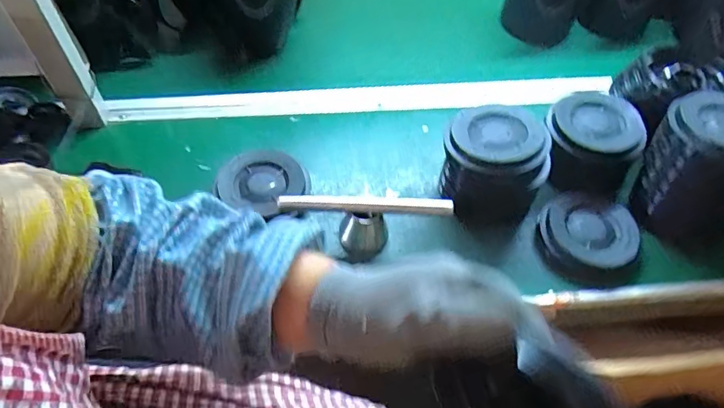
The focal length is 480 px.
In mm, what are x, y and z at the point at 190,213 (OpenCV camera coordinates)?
(-115, 6, 324)

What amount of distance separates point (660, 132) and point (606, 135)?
0.063 meters

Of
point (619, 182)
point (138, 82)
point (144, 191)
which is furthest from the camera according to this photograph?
point (138, 82)

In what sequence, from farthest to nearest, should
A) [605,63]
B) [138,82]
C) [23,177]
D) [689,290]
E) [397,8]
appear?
[397,8]
[605,63]
[138,82]
[689,290]
[23,177]

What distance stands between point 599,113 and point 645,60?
15.0 cm

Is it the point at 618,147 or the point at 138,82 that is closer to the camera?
the point at 618,147

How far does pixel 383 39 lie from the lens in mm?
1102

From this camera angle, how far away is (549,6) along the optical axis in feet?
2.852

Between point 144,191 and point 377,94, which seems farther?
point 377,94

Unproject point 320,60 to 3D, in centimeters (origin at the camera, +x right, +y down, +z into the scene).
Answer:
(-9.5, -32.7, 110.2)

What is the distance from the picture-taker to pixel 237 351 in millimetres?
305

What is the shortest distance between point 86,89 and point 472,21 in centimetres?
81.1

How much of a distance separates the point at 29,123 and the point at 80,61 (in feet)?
0.465

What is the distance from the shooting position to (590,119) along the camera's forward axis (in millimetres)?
629

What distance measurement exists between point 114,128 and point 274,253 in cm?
52.5

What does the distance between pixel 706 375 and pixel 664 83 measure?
0.392 m

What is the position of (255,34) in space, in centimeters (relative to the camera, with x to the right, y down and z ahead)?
(-19.4, -30.8, 87.9)

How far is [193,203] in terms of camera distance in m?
0.330

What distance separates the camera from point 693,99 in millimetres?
592

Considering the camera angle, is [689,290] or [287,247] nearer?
[287,247]

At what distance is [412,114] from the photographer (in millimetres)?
729

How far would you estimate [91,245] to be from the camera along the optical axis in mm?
307

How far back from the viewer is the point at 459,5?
1082mm
